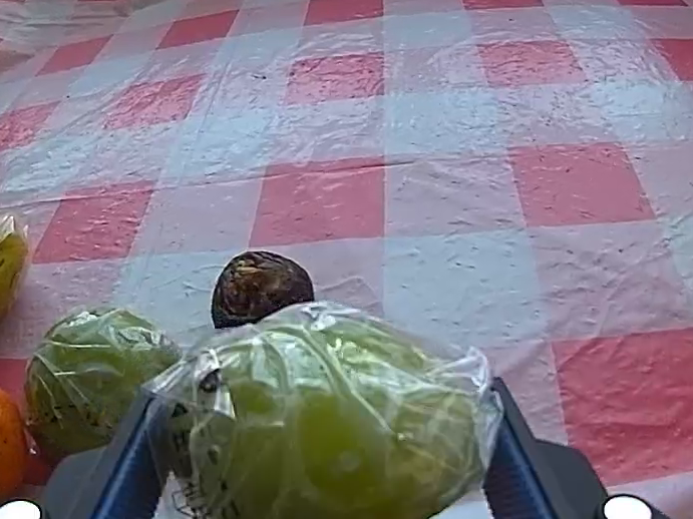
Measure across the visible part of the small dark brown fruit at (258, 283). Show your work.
Actual size: about 3.4 cm
Endpoints: (211, 301), (301, 267)
Size in pixels = sqrt((301 - 211)^2 + (301 - 267)^2) = 96 px
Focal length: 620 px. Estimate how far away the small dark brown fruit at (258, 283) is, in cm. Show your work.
Depth = focal length * actual size / size in pixels = 620 * 3.4 / 96 = 22.0 cm
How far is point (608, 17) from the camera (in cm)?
36.5
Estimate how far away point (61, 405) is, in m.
0.18
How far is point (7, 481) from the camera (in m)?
0.18
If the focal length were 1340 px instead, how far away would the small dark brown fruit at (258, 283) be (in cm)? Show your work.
Depth = focal length * actual size / size in pixels = 1340 * 3.4 / 96 = 47.5 cm
